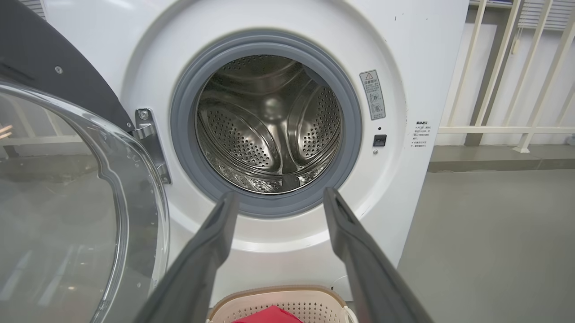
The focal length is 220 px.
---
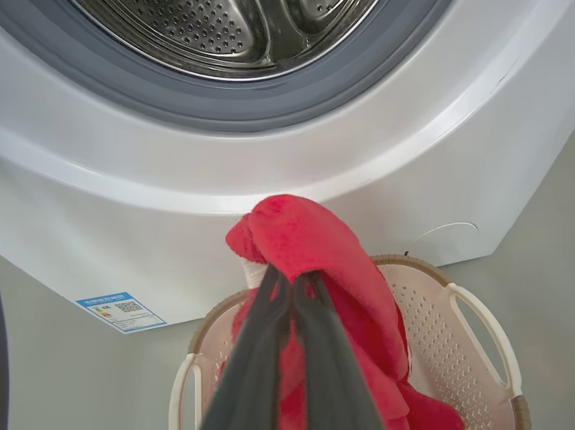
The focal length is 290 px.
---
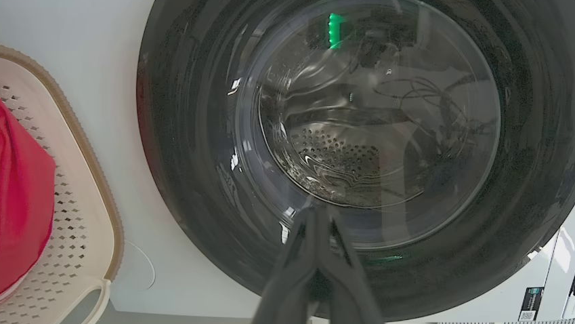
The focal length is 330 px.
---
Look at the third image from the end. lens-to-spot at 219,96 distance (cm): 63
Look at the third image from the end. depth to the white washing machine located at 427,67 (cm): 32
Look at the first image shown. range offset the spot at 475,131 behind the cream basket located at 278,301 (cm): 75
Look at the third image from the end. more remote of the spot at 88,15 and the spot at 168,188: spot at 168,188
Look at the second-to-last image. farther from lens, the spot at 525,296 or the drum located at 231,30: drum located at 231,30
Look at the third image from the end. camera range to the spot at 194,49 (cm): 31
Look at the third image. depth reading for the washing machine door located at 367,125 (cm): 39
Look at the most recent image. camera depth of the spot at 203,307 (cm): 53
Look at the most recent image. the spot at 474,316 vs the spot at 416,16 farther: spot at 474,316
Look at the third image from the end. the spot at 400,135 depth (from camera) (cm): 37
